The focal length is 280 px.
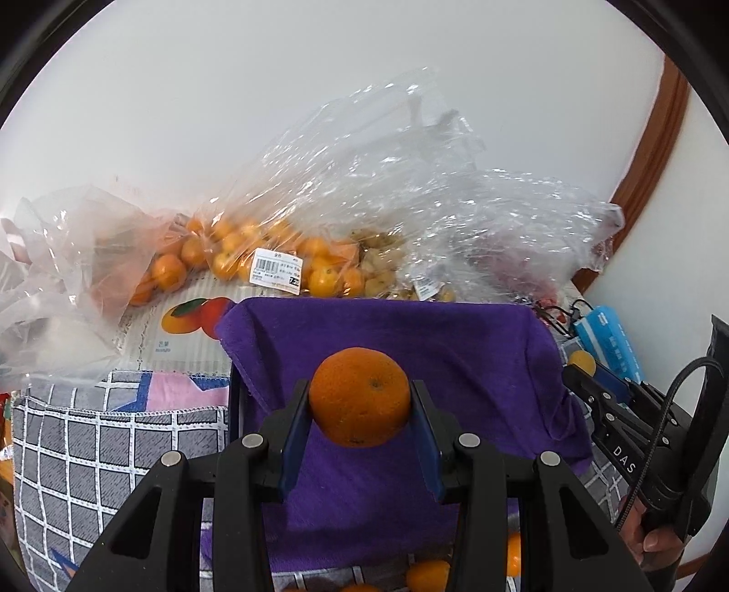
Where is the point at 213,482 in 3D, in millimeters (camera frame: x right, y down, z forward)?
(-41, 46, 60)

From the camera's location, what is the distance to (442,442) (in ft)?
0.243

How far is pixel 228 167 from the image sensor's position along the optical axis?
0.858 feet

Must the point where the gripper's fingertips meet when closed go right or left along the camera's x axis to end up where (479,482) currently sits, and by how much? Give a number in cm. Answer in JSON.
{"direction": "right", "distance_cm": 3.0}

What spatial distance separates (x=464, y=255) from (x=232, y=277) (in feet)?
0.798

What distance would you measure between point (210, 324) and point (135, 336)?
83 mm

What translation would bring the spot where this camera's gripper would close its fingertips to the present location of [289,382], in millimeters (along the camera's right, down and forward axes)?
(-57, 19, 90)

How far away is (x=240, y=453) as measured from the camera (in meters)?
0.067

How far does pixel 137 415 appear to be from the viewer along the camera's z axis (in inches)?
6.57

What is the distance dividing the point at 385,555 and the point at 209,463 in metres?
0.143

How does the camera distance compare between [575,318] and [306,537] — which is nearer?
[306,537]

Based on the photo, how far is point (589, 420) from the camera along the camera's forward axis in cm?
25.4

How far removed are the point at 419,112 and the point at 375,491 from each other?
0.969 ft

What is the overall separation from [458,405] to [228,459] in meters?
0.222

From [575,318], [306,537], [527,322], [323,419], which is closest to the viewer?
[323,419]

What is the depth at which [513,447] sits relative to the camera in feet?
0.721

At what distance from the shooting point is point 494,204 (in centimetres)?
23.9

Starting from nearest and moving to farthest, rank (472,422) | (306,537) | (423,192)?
(306,537) < (472,422) < (423,192)

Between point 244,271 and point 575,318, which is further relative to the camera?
point 575,318

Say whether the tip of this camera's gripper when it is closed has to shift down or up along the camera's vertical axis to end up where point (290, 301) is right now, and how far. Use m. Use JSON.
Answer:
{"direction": "up", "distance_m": 0.047}

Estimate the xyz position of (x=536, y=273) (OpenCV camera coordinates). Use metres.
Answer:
(0.208, -0.051, 0.281)

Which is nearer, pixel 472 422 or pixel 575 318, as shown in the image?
pixel 472 422

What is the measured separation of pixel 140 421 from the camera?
16.6 cm

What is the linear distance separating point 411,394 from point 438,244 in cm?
20.4

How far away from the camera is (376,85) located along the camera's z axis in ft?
0.538

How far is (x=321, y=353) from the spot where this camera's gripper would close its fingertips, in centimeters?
11.8

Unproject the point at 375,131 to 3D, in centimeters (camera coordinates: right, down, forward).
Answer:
(1.4, -16.1, 20.8)
